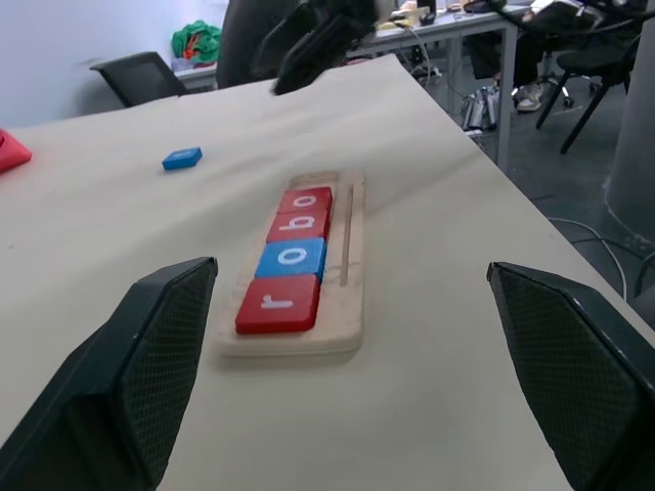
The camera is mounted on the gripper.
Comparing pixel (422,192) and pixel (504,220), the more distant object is pixel (422,192).
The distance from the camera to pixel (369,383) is 0.144m.
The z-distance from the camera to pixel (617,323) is 0.067m.
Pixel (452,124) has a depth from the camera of 0.358m.
